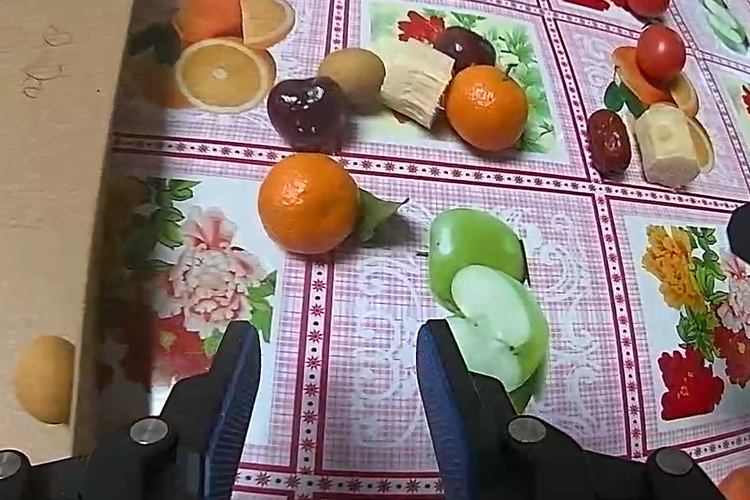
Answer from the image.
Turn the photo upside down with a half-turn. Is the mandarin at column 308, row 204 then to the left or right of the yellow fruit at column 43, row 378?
Left

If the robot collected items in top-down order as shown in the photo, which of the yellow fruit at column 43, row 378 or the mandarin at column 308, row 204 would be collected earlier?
The mandarin

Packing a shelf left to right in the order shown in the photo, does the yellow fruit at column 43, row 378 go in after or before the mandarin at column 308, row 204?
Before

